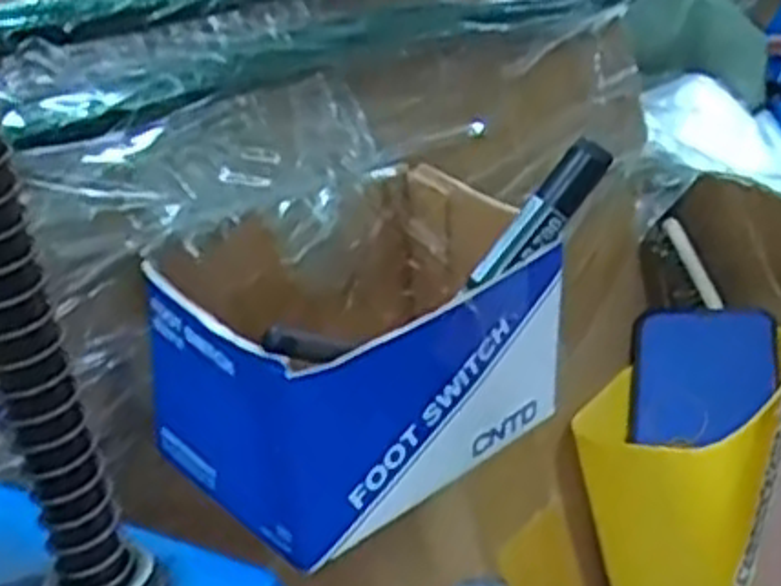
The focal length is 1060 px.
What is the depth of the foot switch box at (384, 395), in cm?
35.8
